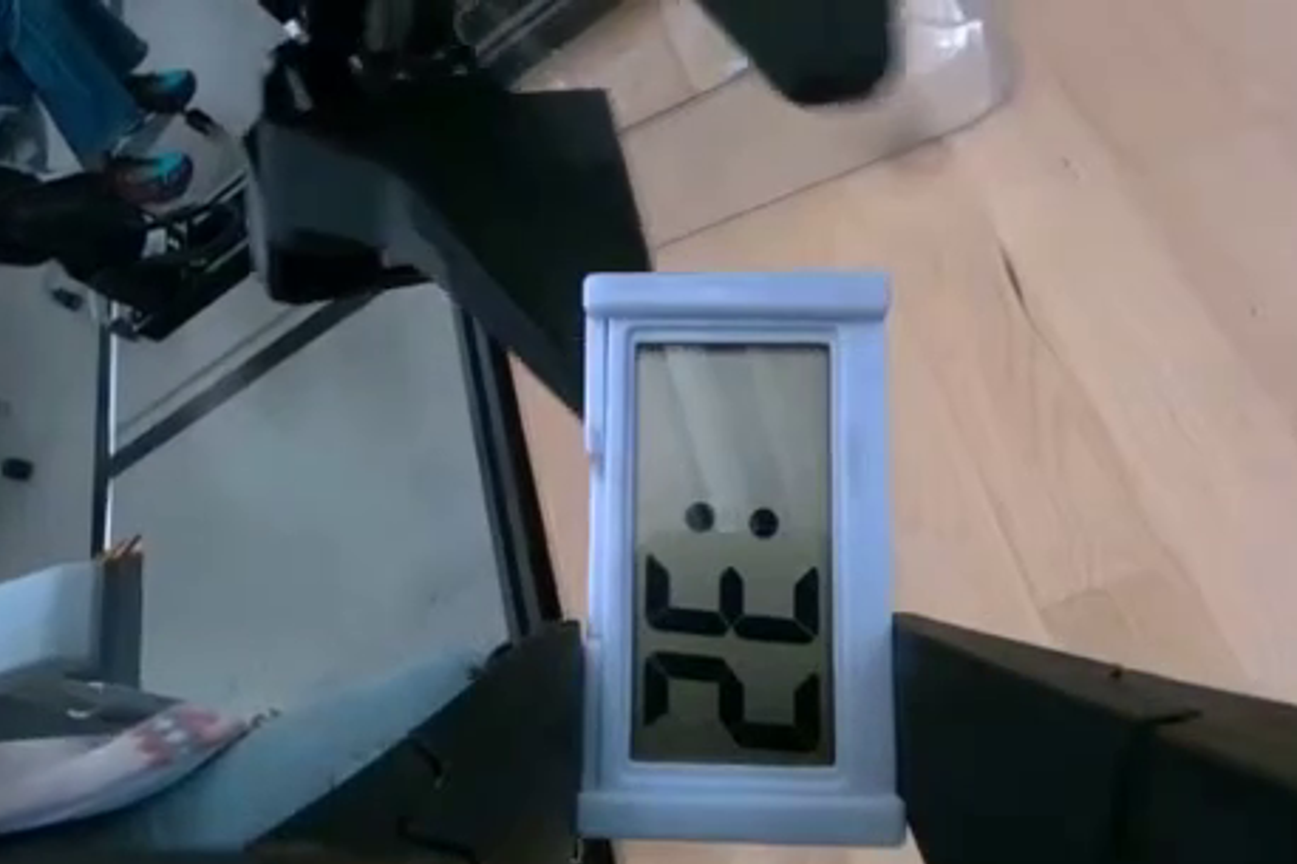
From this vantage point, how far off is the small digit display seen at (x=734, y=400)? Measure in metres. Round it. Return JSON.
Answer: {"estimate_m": 0.10}
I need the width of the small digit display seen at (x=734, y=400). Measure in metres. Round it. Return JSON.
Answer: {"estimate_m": 0.02}
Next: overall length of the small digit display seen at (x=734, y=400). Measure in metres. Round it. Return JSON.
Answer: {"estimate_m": 0.05}
